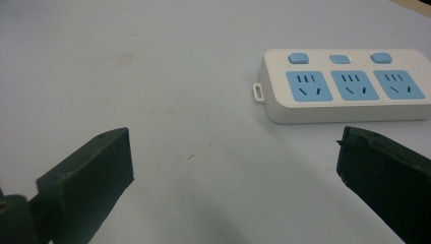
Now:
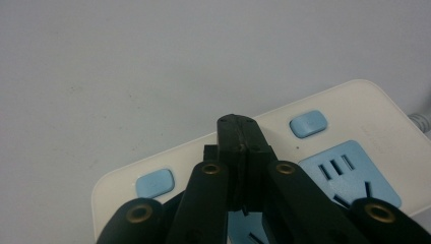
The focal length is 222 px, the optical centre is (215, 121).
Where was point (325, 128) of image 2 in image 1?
[391, 62]
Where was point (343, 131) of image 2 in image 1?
[400, 66]
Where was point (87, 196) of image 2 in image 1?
[241, 68]
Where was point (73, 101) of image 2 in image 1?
[231, 24]
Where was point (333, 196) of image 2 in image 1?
[390, 86]
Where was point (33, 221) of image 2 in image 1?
[211, 70]
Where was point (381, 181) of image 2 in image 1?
[416, 88]
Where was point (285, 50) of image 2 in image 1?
[364, 35]
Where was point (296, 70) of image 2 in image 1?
[369, 47]
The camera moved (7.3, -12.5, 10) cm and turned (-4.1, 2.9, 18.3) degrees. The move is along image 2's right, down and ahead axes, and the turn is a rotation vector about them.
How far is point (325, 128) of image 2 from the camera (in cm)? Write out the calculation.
Match in image 1: (391, 62)
Lens distortion: small
With the camera's turn undone = (391, 62) rotated by (4.1, -2.9, -18.3) degrees = (349, -3)
Shift in y = -3 − 128 = -131 px
Pixels from centre = -3 − 121 = -124 px
Depth = (focal length × move down − pixels from centre × move ahead) ÷ shift = (222 × (-12.5) − (-124) × 10) ÷ (-131) = (-2775 − (-1240)) ÷ (-131) = -1535 ÷ (-131) = 11.7 cm
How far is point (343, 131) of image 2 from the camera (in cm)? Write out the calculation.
Match in image 1: (400, 66)
Lens distortion: small
With the camera's turn undone = (400, 66) rotated by (4.1, -2.9, -18.3) degrees = (358, -2)
Shift in y = -2 − 131 = -133 px
Pixels from centre = -2 − 121 = -123 px
Depth = (focal length × move down − pixels from centre × move ahead) ÷ shift = (222 × (-12.5) − (-123) × 10) ÷ (-133) = (-2775 − (-1230)) ÷ (-133) = -1545 ÷ (-133) = 11.6 cm
